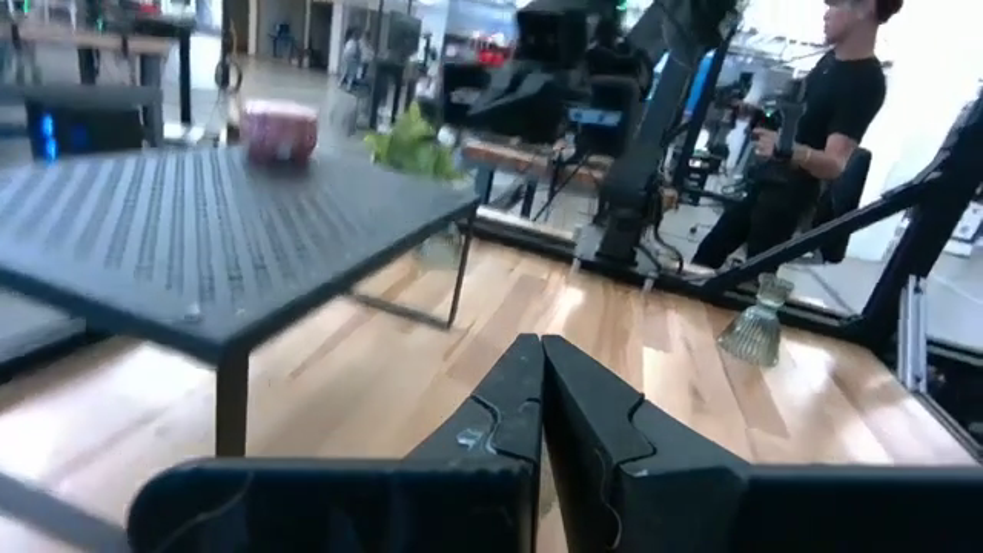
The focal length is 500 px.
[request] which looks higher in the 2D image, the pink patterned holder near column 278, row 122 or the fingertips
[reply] The pink patterned holder near column 278, row 122
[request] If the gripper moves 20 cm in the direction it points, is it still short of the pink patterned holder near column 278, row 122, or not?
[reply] Yes
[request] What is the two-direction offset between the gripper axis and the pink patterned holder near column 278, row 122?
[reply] Left 18.9 cm / up 4.0 cm
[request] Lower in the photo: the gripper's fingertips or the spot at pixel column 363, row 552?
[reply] The spot at pixel column 363, row 552
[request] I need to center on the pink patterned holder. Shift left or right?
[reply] Left
